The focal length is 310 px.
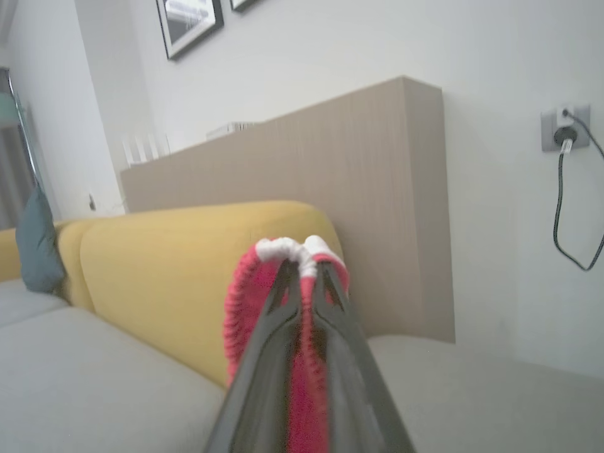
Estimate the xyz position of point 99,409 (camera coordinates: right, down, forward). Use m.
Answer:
(-0.371, 0.334, 0.534)

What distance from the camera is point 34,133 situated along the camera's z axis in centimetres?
247.3

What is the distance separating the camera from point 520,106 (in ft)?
2.260

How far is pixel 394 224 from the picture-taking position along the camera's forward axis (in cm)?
68.1

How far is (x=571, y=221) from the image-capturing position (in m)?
0.663

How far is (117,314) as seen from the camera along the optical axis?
1.043 metres

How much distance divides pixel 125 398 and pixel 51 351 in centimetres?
41.7

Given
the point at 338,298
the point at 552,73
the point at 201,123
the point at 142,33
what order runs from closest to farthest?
the point at 338,298
the point at 552,73
the point at 201,123
the point at 142,33

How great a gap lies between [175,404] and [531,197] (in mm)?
881

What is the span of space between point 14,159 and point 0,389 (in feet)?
9.701

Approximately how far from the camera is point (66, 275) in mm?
1368

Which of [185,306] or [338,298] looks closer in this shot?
[338,298]

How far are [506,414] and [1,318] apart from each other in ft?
5.411

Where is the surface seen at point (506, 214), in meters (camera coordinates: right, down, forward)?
(0.503, -0.030, 0.746)

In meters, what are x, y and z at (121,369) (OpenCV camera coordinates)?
(-0.414, 0.326, 0.680)

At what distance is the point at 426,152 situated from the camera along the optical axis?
2.297 feet

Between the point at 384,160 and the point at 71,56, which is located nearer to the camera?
the point at 384,160

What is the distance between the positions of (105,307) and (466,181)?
1283 mm

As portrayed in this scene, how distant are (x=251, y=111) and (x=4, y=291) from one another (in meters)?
1.642

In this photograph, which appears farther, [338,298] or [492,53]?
[492,53]

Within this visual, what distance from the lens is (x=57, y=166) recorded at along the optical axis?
7.323 feet

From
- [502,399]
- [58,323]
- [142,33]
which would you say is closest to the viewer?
[502,399]

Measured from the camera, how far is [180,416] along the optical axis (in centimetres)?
51.9
